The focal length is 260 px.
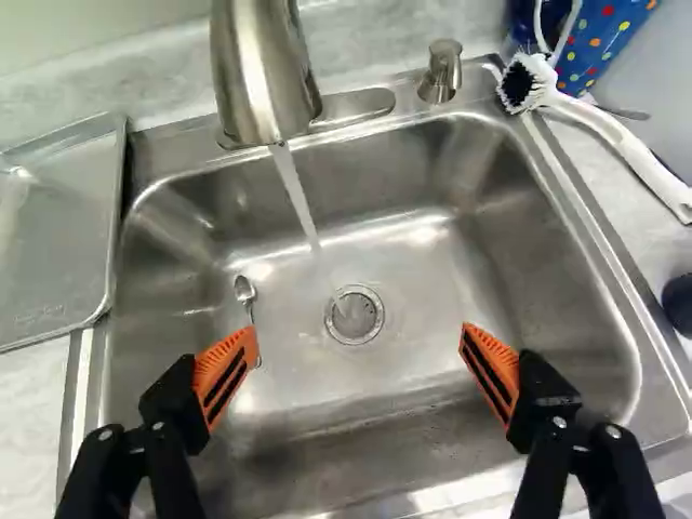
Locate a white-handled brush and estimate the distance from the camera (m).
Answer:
(607, 129), 0.315 m

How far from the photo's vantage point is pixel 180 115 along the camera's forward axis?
391 millimetres

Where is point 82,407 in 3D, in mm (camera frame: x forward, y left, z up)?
(261, 287, -144)

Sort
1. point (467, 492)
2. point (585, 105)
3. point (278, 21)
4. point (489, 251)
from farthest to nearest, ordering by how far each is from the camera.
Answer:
1. point (489, 251)
2. point (585, 105)
3. point (467, 492)
4. point (278, 21)

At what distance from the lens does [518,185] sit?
1.161 feet

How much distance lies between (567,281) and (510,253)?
0.321 feet

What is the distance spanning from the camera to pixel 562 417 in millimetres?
108

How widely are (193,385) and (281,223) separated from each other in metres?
0.387

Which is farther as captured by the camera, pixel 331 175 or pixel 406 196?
pixel 406 196

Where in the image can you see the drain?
(353, 315)

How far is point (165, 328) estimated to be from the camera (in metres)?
0.360

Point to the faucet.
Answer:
[257,71]

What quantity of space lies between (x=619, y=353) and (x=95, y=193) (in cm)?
65.0

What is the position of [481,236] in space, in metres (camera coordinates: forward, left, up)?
(0.458, -0.223, 0.060)

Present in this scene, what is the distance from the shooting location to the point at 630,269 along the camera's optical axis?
0.273m

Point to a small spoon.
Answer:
(247, 296)

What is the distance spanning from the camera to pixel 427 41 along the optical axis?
38.6cm

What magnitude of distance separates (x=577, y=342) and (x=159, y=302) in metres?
0.539

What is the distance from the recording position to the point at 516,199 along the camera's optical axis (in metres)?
0.363

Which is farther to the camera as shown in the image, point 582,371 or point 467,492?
point 582,371

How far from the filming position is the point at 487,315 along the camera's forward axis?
1.493 feet
